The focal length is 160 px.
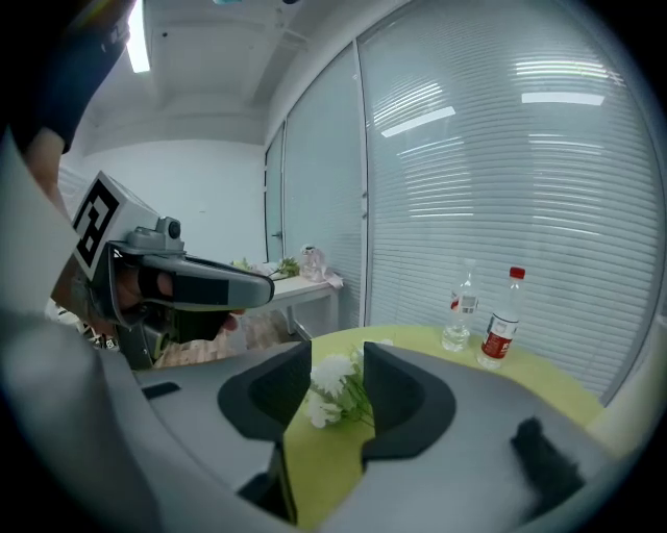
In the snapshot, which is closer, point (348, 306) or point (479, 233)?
point (479, 233)

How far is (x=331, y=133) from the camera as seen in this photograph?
31.50 inches

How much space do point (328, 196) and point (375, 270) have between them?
528 millimetres

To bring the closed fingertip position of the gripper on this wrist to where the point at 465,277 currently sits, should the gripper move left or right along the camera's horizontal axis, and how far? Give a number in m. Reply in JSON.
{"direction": "right", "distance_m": 0.314}

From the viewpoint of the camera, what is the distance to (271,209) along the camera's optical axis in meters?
1.914

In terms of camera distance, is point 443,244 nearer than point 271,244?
Yes

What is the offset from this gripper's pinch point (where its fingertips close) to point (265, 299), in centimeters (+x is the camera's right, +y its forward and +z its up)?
(-5.8, 3.0, 2.1)

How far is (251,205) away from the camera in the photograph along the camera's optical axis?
2.159 meters

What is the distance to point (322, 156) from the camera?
2.969ft

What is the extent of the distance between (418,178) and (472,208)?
222 millimetres

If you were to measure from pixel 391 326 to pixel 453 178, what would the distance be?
0.531 meters

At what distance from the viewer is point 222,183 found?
1881mm

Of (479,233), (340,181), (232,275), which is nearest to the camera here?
(232,275)

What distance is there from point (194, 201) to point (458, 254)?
2.871m

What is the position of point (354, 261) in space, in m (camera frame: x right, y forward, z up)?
(0.098, 0.800, 0.017)

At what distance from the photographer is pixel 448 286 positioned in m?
0.471

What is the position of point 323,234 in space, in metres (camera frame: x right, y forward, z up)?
(-0.078, 0.996, 0.196)

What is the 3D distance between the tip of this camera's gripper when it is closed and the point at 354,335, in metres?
0.370

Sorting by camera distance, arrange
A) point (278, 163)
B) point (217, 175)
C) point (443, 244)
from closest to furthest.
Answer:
point (443, 244)
point (278, 163)
point (217, 175)

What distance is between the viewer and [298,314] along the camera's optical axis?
150.5cm

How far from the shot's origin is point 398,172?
1.811 ft

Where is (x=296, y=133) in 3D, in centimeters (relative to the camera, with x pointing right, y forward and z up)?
(-35.9, 116.4, 120.4)

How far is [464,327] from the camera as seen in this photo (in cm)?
31.1

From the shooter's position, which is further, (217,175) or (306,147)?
(217,175)

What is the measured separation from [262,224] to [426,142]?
7.795 feet

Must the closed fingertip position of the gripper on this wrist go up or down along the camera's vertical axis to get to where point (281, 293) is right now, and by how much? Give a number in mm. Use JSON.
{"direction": "down", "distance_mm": 69}

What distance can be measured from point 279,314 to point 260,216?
1521mm
